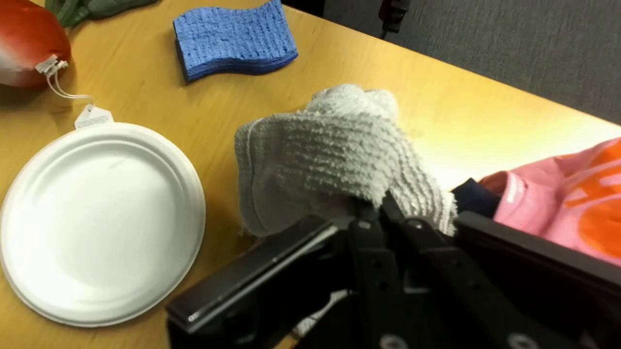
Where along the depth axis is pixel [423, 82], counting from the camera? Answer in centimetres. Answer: approx. 37.7 cm
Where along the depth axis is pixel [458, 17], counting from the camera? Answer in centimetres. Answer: approx. 118.1 cm
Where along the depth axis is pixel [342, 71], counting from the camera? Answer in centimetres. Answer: approx. 37.4 cm
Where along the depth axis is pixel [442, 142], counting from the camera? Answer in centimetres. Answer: approx. 36.3 cm
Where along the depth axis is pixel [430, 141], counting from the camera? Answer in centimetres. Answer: approx. 36.3 cm
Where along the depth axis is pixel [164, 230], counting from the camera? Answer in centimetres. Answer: approx. 32.7 cm
